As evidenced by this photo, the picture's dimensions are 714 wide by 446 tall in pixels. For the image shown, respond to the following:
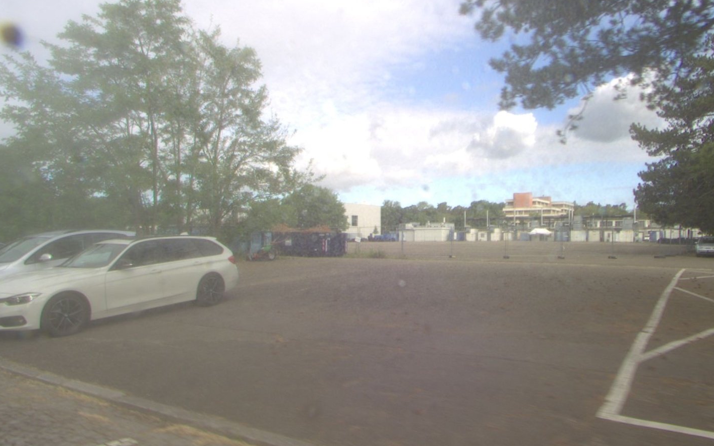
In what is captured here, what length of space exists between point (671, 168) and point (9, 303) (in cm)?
4187

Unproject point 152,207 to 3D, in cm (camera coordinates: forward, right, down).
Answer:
(2049, -822, -60)

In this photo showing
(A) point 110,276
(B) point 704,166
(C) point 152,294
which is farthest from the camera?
(B) point 704,166

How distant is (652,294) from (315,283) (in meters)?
8.01

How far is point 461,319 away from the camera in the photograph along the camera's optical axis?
816 centimetres

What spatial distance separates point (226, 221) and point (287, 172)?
173 inches

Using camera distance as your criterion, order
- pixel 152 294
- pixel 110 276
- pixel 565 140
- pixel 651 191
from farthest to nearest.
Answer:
pixel 651 191
pixel 565 140
pixel 152 294
pixel 110 276

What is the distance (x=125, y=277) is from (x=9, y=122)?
12.0 metres

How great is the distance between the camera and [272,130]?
23.8m

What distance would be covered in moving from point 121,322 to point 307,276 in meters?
6.80

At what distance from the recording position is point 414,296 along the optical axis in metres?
10.6

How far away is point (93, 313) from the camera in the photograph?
8.30 metres

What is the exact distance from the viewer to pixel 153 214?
23252mm

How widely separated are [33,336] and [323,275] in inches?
341

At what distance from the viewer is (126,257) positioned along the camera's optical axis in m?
9.03

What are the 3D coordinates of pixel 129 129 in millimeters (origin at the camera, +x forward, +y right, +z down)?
(20000, -8861, -3519)

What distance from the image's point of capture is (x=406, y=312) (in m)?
9.00

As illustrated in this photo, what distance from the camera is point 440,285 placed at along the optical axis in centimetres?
1225

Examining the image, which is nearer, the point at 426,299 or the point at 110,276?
the point at 110,276

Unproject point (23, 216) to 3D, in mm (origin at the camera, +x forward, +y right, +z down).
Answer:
(15720, -10149, -172)

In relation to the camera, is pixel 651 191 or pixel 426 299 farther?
pixel 651 191

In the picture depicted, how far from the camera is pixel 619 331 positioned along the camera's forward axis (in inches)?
275

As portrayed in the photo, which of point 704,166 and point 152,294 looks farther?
point 704,166
